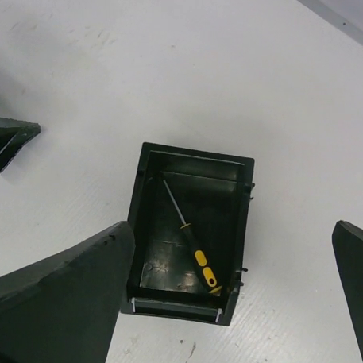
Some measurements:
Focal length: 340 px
Depth to the bin located at (138, 199), please. [inches] Leave out the unit.
14.2
Is the screwdriver located at (195, 255) in excess of 7in from the lens? Reply YES or NO.
YES
How far is the screwdriver located at (195, 255) located from the bin located at (138, 199)? [inches] Leave out the unit.
3.8
Say how much deeper pixel (14, 254) sits than pixel (124, 260). [inches] Leave out the unit.
11.4
Tell me how far it is between pixel (14, 254) and pixel (270, 93). [inches] Leave out the unit.
14.8
Measure how much further back pixel (86, 36) is relative to pixel (140, 326). [inches] Leave out the unit.
3.3
How much distance separates the camera from pixel (70, 84)? [inches] Leave out the unit.
18.5
